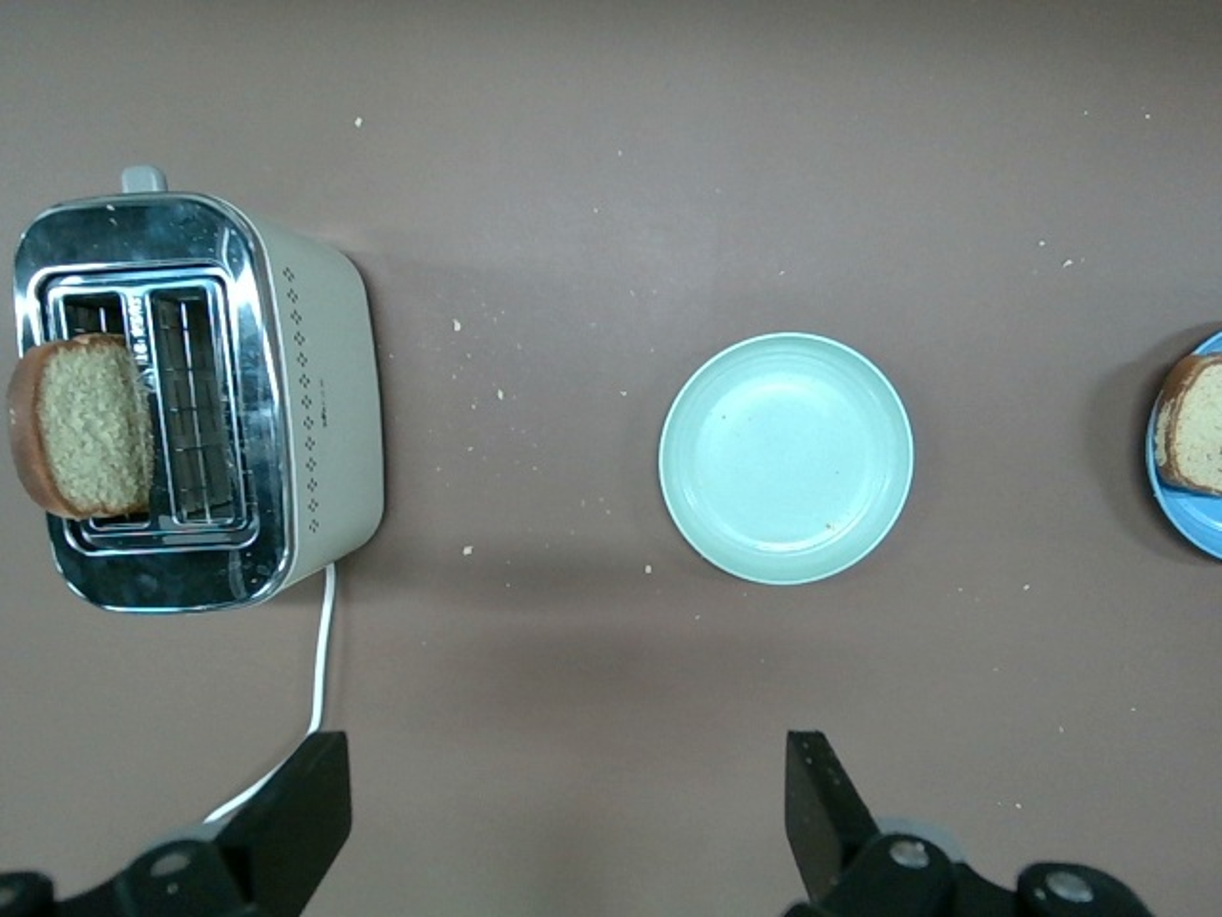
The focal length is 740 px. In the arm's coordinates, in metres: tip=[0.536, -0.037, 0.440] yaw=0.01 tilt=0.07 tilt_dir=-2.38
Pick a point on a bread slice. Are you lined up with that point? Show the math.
Bread slice: pixel (79, 405)
Where the gripper would land: (633, 468)
Error right in the image ~ -0.304 m
Error up in the image ~ 0.066 m
Image right, in the arm's axes = (cos(yaw), sin(yaw)) = (cos(0.01), sin(0.01)) = (1.000, 0.010)
Image up, in the arm's axes = (-sin(yaw), cos(yaw)) = (-0.010, 1.000)
Move = error right * image right + error up * image up = -0.304 * (1.000, 0.010) + 0.066 * (-0.010, 1.000) = (-0.305, 0.063) m
New position = tip + move = (0.536, -0.037) + (-0.305, 0.063) = (0.231, 0.026) m
Distance to move = sqrt((-0.305)**2 + 0.063**2) = 0.311 m
Lined up (within 0.02 m)? 0.311 >= 0.02, so no
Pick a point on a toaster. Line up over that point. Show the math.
Toaster: pixel (239, 314)
Where the gripper would land: (633, 468)
Error right in the image ~ -0.219 m
Error up in the image ~ 0.116 m
Image right, in the arm's axes = (cos(yaw), sin(yaw)) = (cos(0.01), sin(0.01)) = (1.000, 0.010)
Image up, in the arm's axes = (-sin(yaw), cos(yaw)) = (-0.010, 1.000)
Move = error right * image right + error up * image up = -0.219 * (1.000, 0.010) + 0.116 * (-0.010, 1.000) = (-0.220, 0.114) m
New position = tip + move = (0.536, -0.037) + (-0.220, 0.114) = (0.316, 0.077) m
Distance to move = sqrt((-0.220)**2 + 0.114**2) = 0.248 m
Lined up to begin with (within 0.02 m)? 0.248 >= 0.02, so no
